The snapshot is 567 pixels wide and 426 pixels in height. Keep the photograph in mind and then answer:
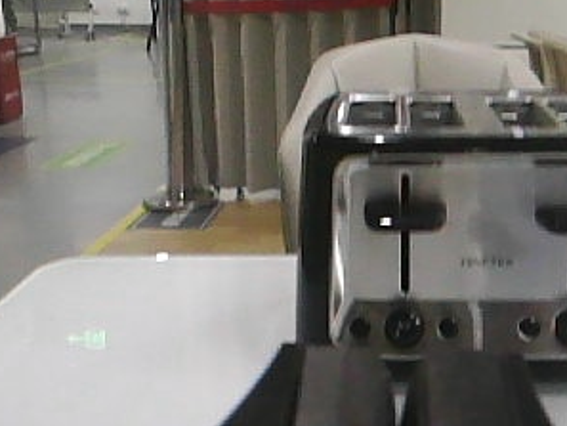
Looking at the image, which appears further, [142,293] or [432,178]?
[142,293]

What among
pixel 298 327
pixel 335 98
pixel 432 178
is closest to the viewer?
pixel 432 178

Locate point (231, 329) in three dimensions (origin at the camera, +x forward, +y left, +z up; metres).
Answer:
(0.779, 0.041, -0.095)

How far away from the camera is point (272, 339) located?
0.75m

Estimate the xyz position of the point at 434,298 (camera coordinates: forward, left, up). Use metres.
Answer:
(0.631, -0.102, -0.059)

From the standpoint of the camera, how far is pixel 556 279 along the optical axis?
2.021ft

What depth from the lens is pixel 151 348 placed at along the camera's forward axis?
74.7 cm

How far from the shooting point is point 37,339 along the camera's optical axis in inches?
30.65

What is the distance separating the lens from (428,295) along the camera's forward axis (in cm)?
63.1

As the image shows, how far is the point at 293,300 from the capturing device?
0.83 meters

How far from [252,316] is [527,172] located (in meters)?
0.30

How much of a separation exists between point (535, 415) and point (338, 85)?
1.50 metres

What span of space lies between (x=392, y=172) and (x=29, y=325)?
0.36 m

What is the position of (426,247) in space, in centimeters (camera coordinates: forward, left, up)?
(62.2, -9.6, -2.3)

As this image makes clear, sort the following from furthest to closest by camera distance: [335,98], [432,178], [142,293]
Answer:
[142,293] > [335,98] > [432,178]

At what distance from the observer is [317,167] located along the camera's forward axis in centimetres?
62.6

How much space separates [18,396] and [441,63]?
1.07 m

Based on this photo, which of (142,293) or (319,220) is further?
(142,293)

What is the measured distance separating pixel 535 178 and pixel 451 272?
3.34 inches

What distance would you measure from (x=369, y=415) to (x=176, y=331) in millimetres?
689

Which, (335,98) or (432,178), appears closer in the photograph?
(432,178)

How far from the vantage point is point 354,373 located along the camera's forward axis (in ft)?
0.36

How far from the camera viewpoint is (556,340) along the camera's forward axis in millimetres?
617
